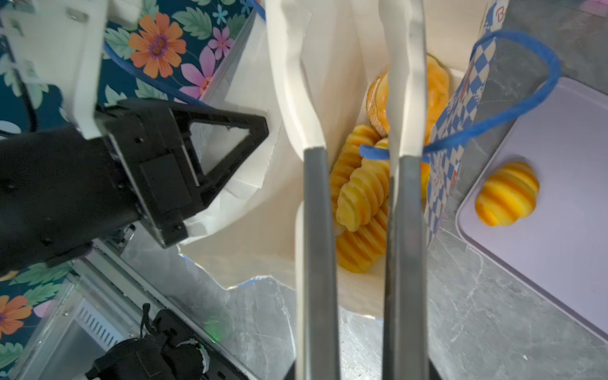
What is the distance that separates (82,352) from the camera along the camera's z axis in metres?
0.59

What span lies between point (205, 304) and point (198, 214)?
1.214 ft

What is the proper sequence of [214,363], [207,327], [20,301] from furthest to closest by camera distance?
[20,301], [207,327], [214,363]

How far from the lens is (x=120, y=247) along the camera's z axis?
0.62 metres

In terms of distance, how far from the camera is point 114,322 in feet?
1.90

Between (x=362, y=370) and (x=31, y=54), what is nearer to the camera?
(x=31, y=54)

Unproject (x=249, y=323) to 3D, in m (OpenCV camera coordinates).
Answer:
(-0.082, 0.203, 0.480)

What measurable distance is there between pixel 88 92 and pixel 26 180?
0.05 m

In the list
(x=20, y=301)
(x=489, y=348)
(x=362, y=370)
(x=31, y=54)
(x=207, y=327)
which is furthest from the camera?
(x=20, y=301)

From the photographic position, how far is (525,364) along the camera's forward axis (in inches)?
12.42

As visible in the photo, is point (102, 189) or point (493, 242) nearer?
point (102, 189)

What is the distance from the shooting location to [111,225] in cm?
17.5

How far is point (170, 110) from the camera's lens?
6.80 inches

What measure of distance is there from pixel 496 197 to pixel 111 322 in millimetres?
669

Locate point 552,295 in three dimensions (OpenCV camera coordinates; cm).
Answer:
(32.5, 13.0, 31.6)

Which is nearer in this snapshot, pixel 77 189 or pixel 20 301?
pixel 77 189

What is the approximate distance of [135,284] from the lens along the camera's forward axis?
587mm

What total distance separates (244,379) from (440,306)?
31.7cm

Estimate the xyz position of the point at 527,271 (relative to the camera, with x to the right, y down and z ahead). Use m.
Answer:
(0.301, 0.103, 0.334)

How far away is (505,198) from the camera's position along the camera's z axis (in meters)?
0.33

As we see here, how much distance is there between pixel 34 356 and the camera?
0.63 m

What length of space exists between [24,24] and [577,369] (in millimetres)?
553

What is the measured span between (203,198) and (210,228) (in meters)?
0.02
